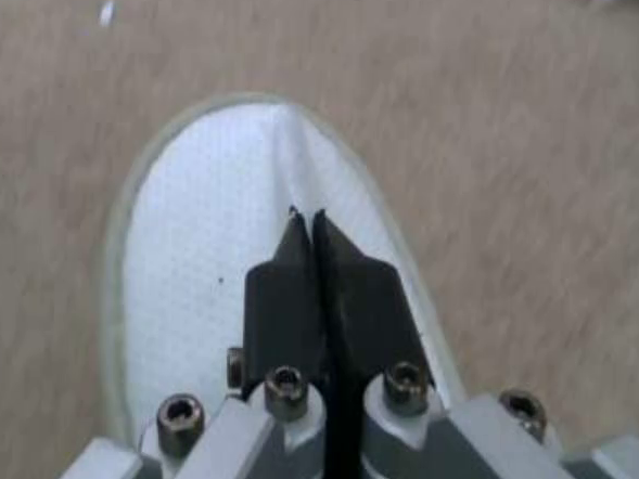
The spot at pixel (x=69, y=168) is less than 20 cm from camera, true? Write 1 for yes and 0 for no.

0

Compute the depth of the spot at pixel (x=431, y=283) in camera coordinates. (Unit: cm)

That's 24.6 cm.

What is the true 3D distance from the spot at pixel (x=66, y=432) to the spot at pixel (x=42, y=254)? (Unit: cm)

Somewhere around 8.1 cm.

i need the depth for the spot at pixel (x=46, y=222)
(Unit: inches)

That's 10.0 in.

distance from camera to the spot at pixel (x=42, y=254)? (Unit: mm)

243 mm from the camera.

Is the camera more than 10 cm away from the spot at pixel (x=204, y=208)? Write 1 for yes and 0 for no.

1

